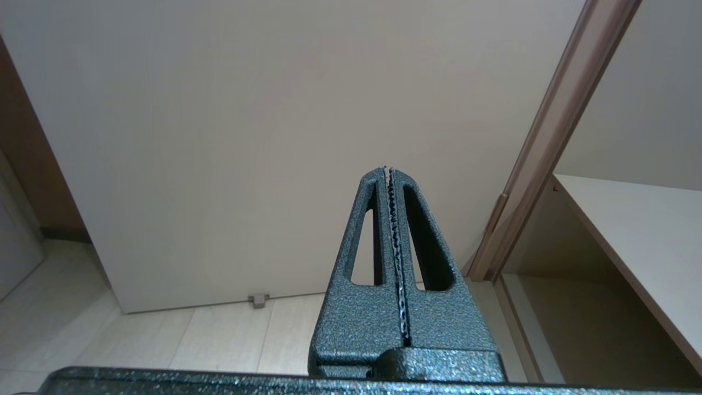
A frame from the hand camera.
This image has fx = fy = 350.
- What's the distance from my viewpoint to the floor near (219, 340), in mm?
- 820 millimetres
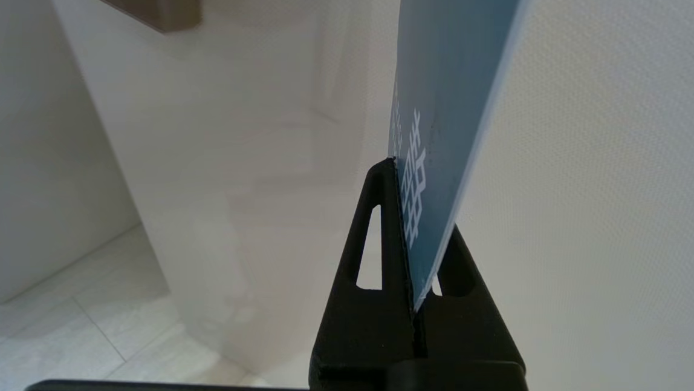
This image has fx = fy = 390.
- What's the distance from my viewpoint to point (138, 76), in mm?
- 237 millimetres
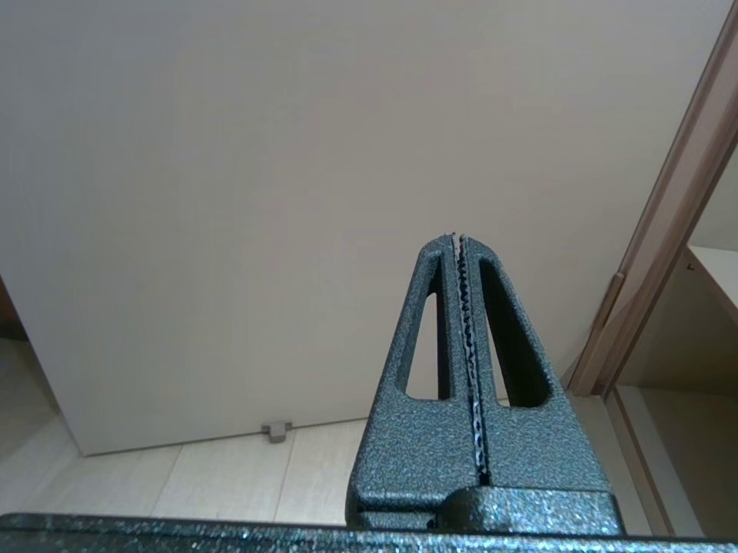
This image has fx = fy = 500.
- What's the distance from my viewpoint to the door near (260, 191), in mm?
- 635 millimetres
